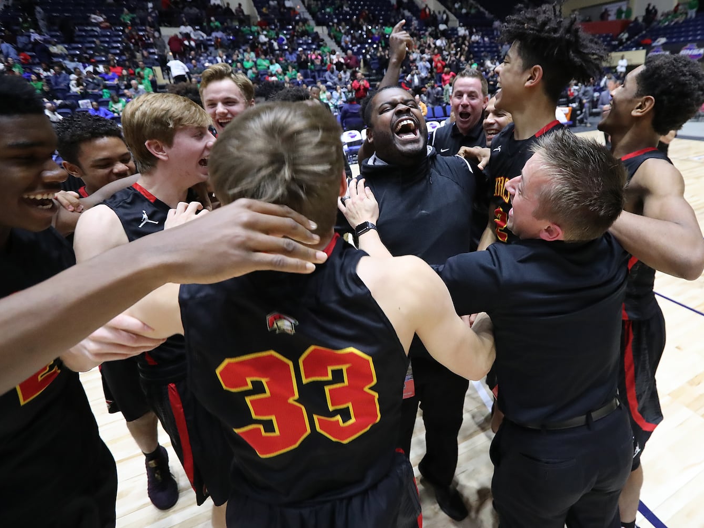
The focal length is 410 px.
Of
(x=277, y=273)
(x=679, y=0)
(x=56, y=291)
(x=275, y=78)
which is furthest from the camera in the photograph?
(x=679, y=0)

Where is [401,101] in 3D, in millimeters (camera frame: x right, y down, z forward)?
(265, -879, 2230)

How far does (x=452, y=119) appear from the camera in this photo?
416cm

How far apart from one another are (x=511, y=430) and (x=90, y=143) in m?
2.83

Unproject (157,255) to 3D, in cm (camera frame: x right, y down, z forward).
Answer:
(-37, -2, 79)

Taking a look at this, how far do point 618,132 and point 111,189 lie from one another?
2.76 meters

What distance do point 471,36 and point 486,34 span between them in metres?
1.72

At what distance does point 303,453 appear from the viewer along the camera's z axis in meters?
1.15

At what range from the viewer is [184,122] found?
1.95 metres

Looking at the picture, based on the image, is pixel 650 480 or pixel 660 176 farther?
pixel 650 480

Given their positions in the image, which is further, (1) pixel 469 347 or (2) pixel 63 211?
(2) pixel 63 211

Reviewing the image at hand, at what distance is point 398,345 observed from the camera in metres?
1.07

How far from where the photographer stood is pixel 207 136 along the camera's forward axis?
2.07m

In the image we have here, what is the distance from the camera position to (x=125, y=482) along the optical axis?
2673 millimetres

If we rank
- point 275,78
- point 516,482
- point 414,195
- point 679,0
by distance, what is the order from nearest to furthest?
point 516,482, point 414,195, point 275,78, point 679,0

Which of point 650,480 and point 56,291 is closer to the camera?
point 56,291

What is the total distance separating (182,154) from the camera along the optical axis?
6.48 ft

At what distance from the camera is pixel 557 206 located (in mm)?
1313

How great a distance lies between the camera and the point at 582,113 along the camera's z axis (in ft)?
48.4

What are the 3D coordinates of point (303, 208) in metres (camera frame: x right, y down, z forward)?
(-0.11, -0.13, 0.93)

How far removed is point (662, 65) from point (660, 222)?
926 mm

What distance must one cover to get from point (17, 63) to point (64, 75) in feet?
5.28

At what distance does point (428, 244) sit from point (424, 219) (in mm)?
130
